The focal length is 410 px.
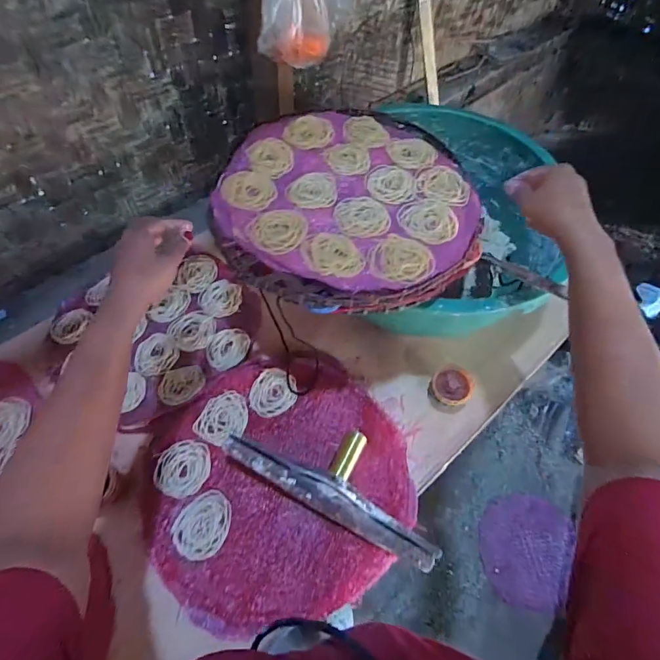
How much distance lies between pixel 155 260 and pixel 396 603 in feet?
4.60

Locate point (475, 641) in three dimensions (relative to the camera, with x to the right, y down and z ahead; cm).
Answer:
(45.7, 97.8, 127.4)

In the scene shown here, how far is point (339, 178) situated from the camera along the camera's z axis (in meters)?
0.59

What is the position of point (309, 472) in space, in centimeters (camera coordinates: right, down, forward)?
(-2.7, 19.1, 54.6)

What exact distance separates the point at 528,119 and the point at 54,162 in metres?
1.90

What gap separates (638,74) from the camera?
158.2cm

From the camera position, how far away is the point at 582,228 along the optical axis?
411 mm

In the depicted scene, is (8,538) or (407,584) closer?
(8,538)

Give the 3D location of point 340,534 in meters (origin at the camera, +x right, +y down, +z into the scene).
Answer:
(0.015, 0.283, 0.561)

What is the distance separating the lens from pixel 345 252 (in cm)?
51.2

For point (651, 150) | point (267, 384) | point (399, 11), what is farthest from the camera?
point (651, 150)

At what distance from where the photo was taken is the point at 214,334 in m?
0.73

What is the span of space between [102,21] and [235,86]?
0.28 meters

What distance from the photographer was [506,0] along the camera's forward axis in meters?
1.32

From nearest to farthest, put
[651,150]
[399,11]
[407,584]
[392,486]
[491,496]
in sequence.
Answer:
[392,486]
[399,11]
[407,584]
[491,496]
[651,150]

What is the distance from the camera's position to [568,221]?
0.42 metres

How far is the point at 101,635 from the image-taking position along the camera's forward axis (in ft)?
1.70

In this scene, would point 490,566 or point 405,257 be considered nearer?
point 405,257

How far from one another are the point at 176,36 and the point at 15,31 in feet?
0.84

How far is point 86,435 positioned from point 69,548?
0.10 meters

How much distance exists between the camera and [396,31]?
3.549 feet

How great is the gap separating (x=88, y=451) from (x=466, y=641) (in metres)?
1.42

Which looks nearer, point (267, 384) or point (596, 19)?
point (267, 384)
